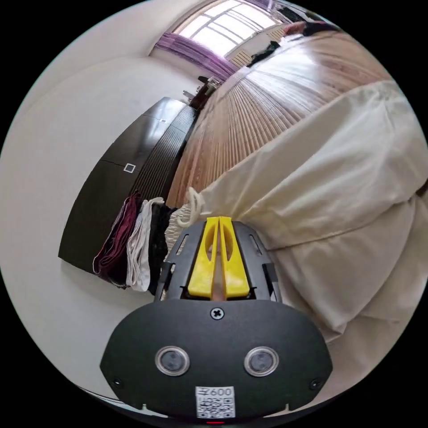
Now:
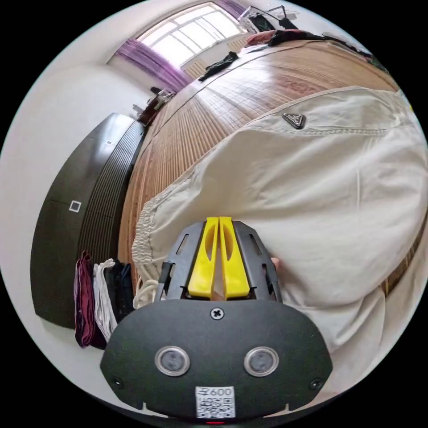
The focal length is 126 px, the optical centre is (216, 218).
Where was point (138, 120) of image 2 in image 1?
[190, 105]
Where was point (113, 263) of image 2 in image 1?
[162, 202]
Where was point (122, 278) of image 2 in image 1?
[166, 219]
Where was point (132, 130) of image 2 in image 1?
[184, 113]
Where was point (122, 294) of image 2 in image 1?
[162, 231]
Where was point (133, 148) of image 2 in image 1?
[186, 128]
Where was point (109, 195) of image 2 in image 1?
[163, 164]
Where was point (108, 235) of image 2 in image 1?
[157, 196]
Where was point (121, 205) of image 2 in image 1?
[173, 173]
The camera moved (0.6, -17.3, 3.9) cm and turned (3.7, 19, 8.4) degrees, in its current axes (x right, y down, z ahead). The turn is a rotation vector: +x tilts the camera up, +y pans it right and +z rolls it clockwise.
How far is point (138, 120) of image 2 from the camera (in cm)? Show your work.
Match in image 1: (190, 105)
Lens distortion: too large to triangulate
Depth by eye ≈ 160.8 cm
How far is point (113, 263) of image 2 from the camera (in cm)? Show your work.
Match in image 1: (162, 202)
Lens distortion: too large to triangulate
Depth by eye ≈ 38.4 cm
